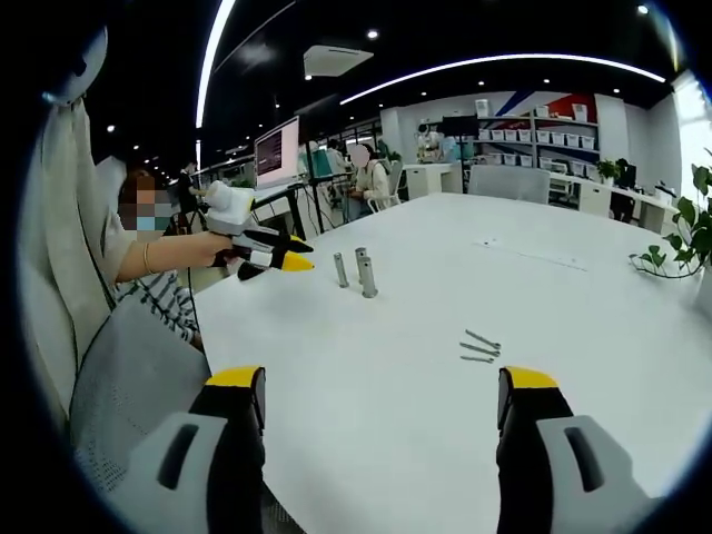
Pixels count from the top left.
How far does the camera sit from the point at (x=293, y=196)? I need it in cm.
I'd estimate 92.1 centimeters.
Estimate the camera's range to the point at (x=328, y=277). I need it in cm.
That's 47.0 centimeters.
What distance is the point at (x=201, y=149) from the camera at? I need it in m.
The point at (x=201, y=149) sits about 3.814 meters away.
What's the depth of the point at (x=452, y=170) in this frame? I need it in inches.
It's roughly 145.5 inches from the lens.
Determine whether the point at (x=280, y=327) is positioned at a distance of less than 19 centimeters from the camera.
no
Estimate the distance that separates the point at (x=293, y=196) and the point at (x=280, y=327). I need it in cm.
Around 72.8 centimeters, point to point.
